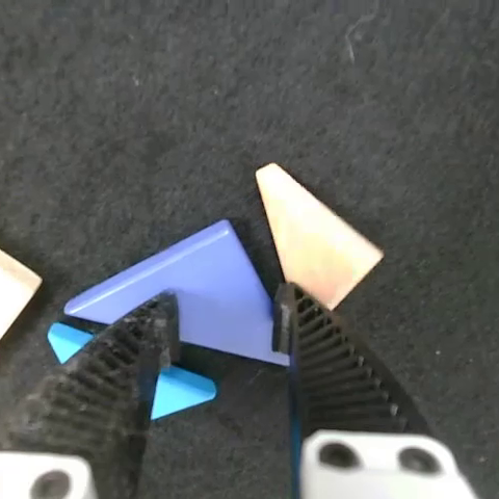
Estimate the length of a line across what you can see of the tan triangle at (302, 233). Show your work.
Real size ≈ 2.0 cm
Opposite edges: (279, 262), (326, 205)
Size in pixels = √((326 - 279)² + (262 - 205)²) = 74 px
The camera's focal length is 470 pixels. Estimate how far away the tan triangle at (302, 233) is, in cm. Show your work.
Distance from the camera = focal length · real size / size in pixels = 470 · 2.0 / 74 = 12.7 cm
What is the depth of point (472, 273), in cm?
14.0
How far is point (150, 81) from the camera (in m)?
0.113
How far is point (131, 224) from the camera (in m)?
0.123
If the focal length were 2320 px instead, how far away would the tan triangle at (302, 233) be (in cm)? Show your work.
Distance from the camera = focal length · real size / size in pixels = 2320 · 2.0 / 74 = 62.7 cm
